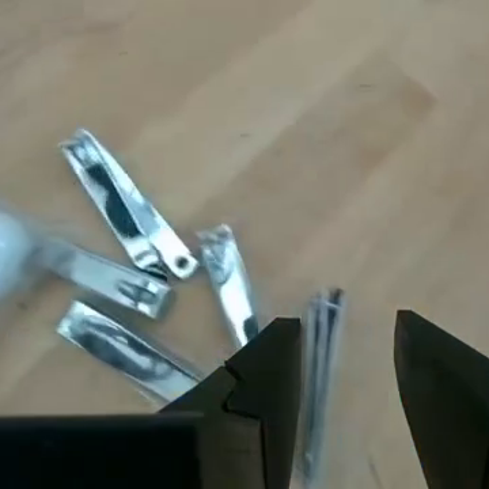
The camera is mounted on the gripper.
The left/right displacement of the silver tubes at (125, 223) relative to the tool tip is 0.09 m to the left.
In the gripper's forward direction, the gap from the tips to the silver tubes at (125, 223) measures 0.09 m.
